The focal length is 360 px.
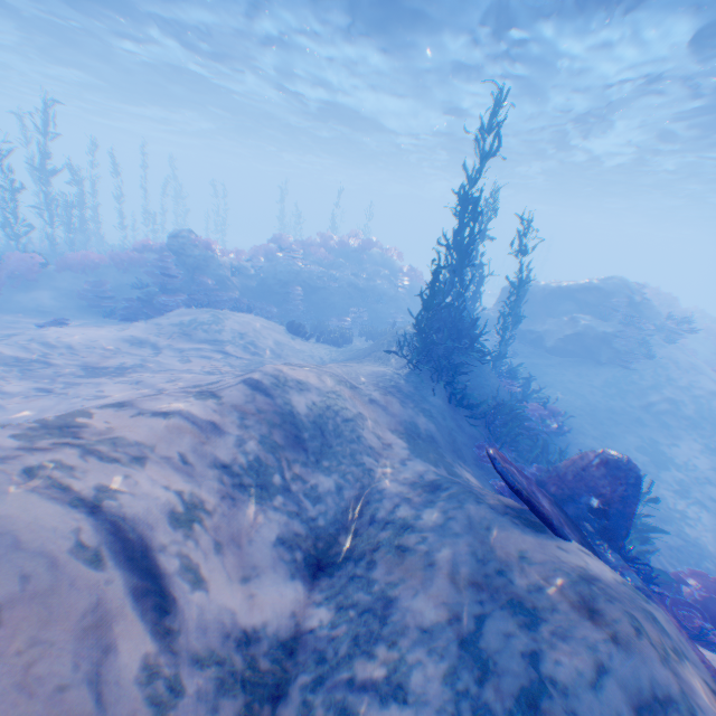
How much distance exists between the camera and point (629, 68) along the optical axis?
14445 mm

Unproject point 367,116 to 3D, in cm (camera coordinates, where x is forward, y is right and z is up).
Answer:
(2633, 70, 1773)

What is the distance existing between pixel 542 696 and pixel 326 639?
5.94 ft

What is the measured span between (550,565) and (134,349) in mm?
10743

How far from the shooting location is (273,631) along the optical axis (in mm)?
3307

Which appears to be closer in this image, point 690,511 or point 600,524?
point 600,524

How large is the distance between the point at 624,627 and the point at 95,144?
33.6 m

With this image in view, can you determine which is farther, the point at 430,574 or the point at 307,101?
the point at 307,101

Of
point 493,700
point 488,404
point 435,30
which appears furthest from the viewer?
point 435,30

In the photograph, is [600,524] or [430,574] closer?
[430,574]

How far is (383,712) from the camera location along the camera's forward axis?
9.25 feet

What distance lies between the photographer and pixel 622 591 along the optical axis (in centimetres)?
376

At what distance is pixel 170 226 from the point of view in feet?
209

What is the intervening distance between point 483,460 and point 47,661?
27.2 ft

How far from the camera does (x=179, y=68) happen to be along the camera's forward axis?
2302 cm

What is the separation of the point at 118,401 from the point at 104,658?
318 cm

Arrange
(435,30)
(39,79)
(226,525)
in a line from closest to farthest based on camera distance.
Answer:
(226,525) → (435,30) → (39,79)

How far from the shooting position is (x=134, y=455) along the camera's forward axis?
347 cm

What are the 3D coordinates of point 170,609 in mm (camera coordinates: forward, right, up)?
(2801, -1466, -1965)

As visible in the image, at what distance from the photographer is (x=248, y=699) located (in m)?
2.80

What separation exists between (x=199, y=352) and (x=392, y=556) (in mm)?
8452

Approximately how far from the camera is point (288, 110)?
28.0 m

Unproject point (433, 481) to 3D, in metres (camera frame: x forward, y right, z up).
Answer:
(5.13, 1.08, -1.77)
